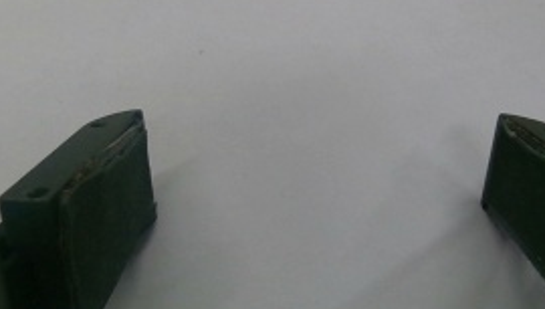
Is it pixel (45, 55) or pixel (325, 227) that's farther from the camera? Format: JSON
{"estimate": "pixel (45, 55)"}
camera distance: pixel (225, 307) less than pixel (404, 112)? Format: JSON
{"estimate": true}
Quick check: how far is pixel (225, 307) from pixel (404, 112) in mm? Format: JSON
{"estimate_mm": 69}
